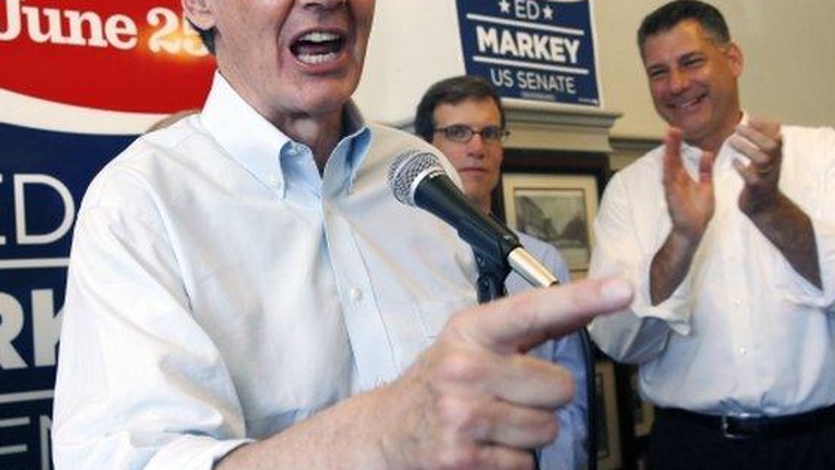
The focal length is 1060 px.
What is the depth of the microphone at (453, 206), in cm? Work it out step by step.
Edges: (401, 154), (534, 287)
Actual size across the view ≈ 20.3 cm
Size in pixels = sqrt((534 - 401)^2 + (287 - 154)^2) = 188 px
Depth = focal length * actual size / size in pixels = 1060 * 20.3 / 188 = 114.5 cm
